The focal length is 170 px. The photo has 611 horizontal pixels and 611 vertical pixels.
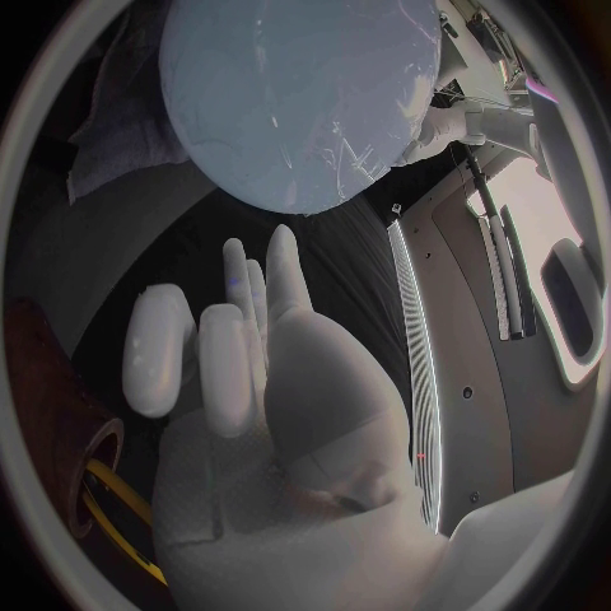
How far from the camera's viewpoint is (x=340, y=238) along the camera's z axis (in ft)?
4.146

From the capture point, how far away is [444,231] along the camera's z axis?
1.521 metres

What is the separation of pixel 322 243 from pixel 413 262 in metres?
1.488

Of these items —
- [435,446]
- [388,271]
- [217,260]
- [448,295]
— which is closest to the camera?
[217,260]

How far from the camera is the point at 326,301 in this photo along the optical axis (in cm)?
92.0

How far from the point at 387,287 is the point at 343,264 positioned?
2.450ft

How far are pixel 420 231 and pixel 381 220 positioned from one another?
69.6 cm

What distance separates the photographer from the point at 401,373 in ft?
4.133

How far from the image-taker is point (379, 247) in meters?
1.874

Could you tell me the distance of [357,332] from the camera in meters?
1.013

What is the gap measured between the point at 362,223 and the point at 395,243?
2.877 ft

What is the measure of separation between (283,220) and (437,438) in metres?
1.637

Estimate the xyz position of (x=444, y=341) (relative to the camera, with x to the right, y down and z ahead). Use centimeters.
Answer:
(127.5, 26.2, 117.9)

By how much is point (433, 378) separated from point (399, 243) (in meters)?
1.619

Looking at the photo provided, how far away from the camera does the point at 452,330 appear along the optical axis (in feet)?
3.763

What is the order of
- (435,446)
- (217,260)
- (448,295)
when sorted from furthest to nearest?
1. (448,295)
2. (435,446)
3. (217,260)

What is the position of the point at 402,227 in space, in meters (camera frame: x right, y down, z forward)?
(1.559, -0.946, 2.229)

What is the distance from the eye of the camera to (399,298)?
5.790ft

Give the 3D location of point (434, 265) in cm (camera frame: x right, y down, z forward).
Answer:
(149.9, -35.2, 154.6)

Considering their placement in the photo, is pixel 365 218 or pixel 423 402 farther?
pixel 365 218

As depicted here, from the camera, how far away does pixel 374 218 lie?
2.237m

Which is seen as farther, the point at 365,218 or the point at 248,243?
the point at 365,218

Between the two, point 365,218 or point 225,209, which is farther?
point 365,218
